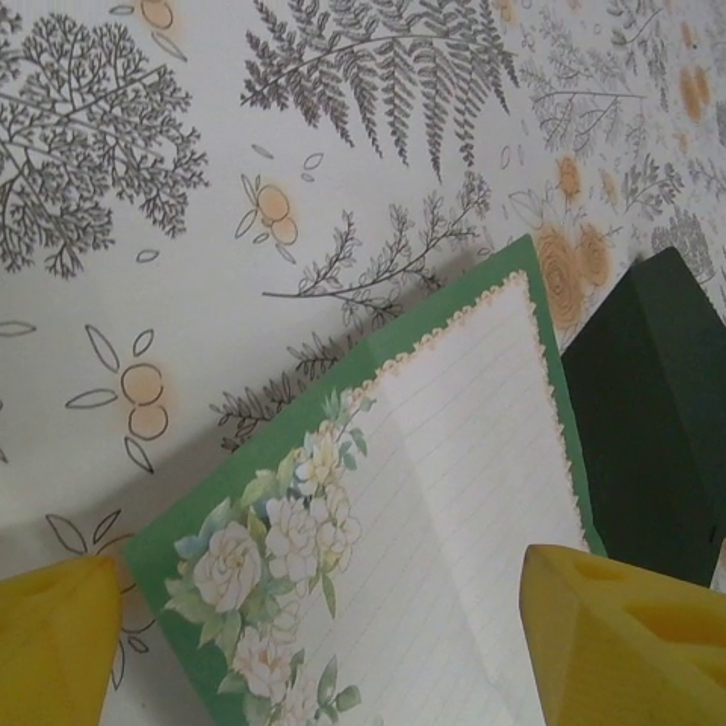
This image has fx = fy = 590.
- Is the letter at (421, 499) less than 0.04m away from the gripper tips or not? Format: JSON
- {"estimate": false}
